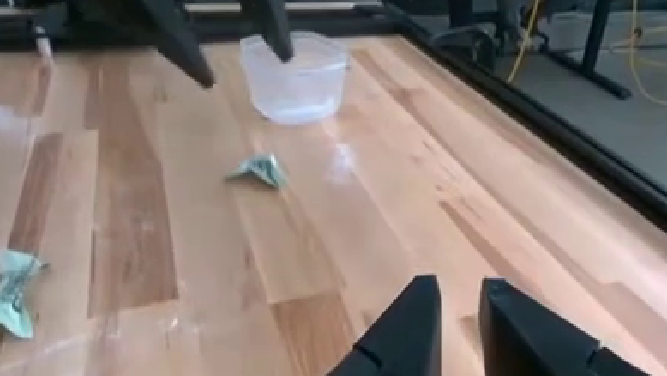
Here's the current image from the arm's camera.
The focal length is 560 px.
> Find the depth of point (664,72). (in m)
The camera is 3.124 m from point (664,72).
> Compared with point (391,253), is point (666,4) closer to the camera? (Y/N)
N
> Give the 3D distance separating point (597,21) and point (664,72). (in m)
Looks like 0.547 m.
